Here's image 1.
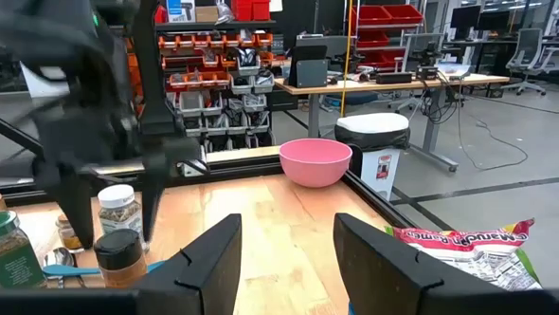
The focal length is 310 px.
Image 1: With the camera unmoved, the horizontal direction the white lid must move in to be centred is right.
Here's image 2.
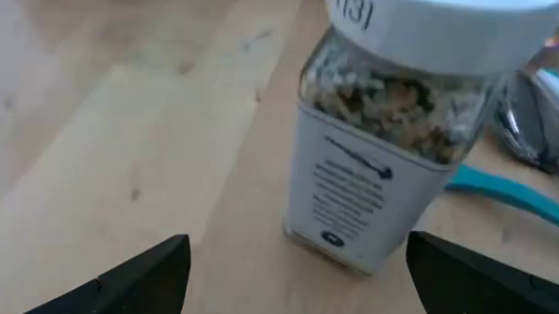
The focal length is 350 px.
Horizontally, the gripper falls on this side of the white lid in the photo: left
